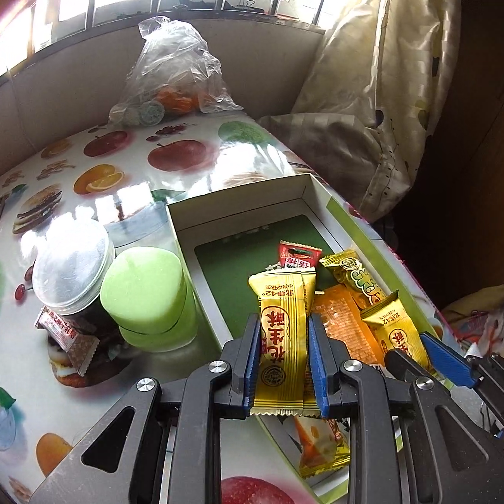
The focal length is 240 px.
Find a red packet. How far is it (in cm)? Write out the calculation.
Position in the image: (293, 254)
Edges: (279, 253), (317, 260)
Apparent size = sqrt((317 - 279)^2 + (260 - 253)^2) = 39 px
Physical size ≈ 3.4 cm
Depth = focal length * physical size / apparent size = 240 * 3.4 / 39 = 20.9 cm
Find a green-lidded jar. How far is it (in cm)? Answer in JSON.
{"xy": [147, 293], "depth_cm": 10.8}
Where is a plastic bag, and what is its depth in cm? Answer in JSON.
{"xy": [175, 77], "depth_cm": 26.4}
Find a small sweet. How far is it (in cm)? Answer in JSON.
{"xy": [394, 329], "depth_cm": 14.8}
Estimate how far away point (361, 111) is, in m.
0.504
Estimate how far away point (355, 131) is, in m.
0.492
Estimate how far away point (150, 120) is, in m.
0.315
